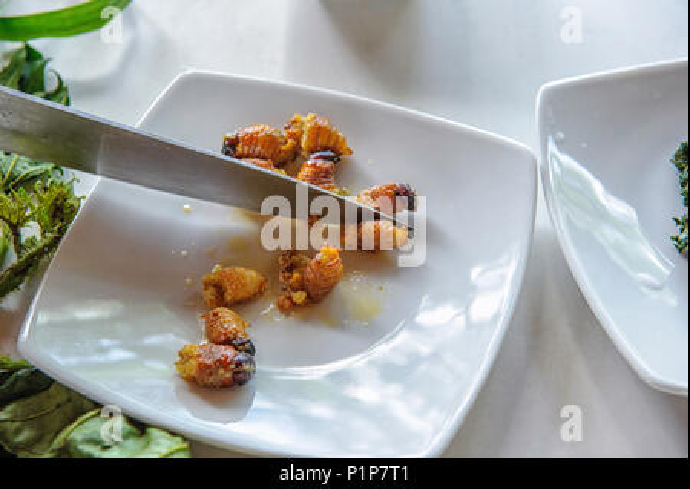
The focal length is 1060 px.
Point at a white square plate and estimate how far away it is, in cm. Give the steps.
Position in the image: (331, 348)
Edges: (28, 321), (525, 261)
Span in pixels = sqrt((525 - 28)^2 + (321 - 261)^2) = 501 px
Actual span ≈ 23.3 cm
Depth = focal length * actual span / span in pixels = 1060 * 23.3 / 501 = 49.3 cm
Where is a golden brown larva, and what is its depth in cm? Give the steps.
Position in the image: (215, 365)
Edges: (175, 362), (255, 370)
Span in pixels = sqrt((255 - 175)^2 + (370 - 362)^2) = 80 px
Actual span ≈ 3.5 cm
Depth = focal length * actual span / span in pixels = 1060 * 3.5 / 80 = 46.4 cm
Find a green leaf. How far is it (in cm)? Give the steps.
Position in the image: (118, 449)
Edges: (59, 440), (187, 446)
Span in pixels = sqrt((187 - 59)^2 + (446 - 440)^2) = 128 px
Actual span ≈ 5.4 cm
Depth = focal length * actual span / span in pixels = 1060 * 5.4 / 128 = 44.7 cm
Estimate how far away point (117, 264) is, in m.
0.507
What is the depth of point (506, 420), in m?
0.460
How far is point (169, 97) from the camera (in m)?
0.564
